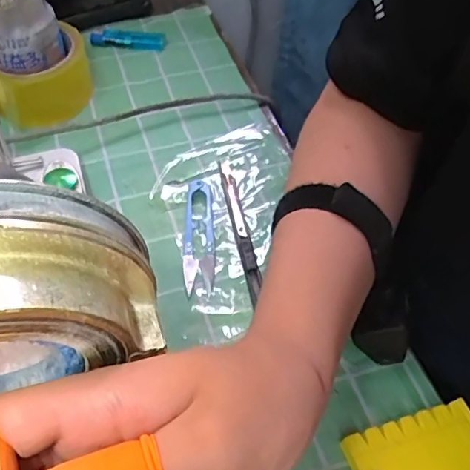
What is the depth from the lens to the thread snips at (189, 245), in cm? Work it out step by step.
Edge pixels: (190, 181), (190, 297)
True size parallel to the image plane ≈ 9.0 cm
Apparent size = 297 - 181 = 116 px
Focal length ≈ 510 px
Distance from the camera = focal length × true size / apparent size = 510 × 9.0 / 116 = 39.6 cm
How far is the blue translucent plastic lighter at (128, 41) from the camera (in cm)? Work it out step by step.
Edge pixels: (89, 36), (166, 42)
True size parallel to the image plane ≈ 8.2 cm
Apparent size = √((166 - 89)² + (42 - 36)²) = 77 px
Distance from the camera = focal length × true size / apparent size = 510 × 8.2 / 77 = 54.3 cm
